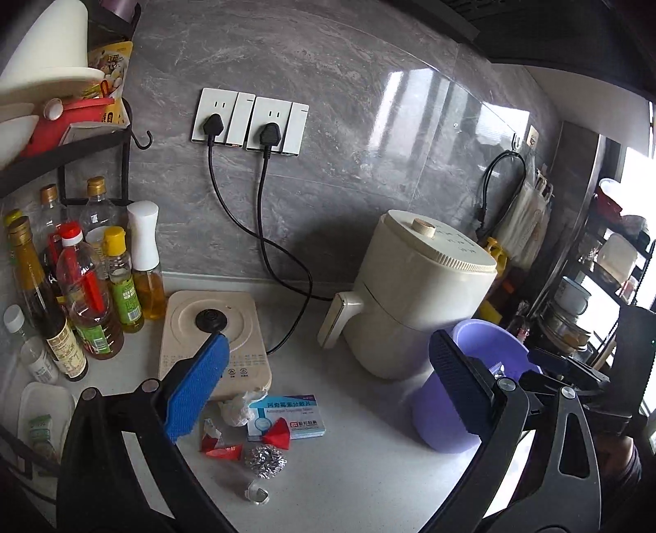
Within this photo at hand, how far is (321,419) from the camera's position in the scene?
0.30m

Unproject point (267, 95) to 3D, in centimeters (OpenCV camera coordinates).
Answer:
(-9.1, -25.8, 32.1)

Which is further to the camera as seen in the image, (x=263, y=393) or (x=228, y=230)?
(x=228, y=230)

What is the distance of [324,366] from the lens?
1.352ft

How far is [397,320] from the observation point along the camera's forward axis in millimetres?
358

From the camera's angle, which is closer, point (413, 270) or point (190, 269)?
point (413, 270)

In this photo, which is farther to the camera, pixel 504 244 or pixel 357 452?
pixel 504 244

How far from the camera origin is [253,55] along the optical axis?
0.28 meters

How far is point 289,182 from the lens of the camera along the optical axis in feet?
1.35

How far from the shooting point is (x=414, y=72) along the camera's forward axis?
13.84 inches

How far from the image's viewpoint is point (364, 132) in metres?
0.40

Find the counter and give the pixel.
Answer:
(361,483)

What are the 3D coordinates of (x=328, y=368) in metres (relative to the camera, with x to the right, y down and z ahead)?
(0.002, 0.184, 0.411)

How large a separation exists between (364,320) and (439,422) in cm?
20.9

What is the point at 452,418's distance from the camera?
26.2 centimetres

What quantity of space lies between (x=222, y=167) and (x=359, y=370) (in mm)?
419

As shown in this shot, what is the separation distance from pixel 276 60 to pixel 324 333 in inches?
17.93

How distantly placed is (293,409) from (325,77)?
0.50 meters
